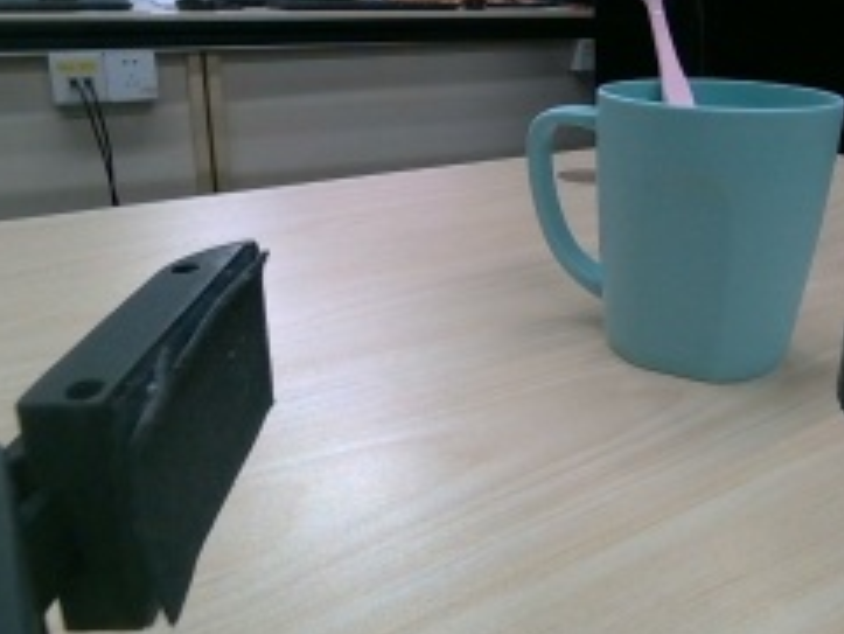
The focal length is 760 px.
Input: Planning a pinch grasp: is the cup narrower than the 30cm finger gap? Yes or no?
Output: Yes.
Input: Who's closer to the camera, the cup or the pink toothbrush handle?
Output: The cup.
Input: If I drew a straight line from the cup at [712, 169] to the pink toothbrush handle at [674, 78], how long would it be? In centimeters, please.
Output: 7.7cm.
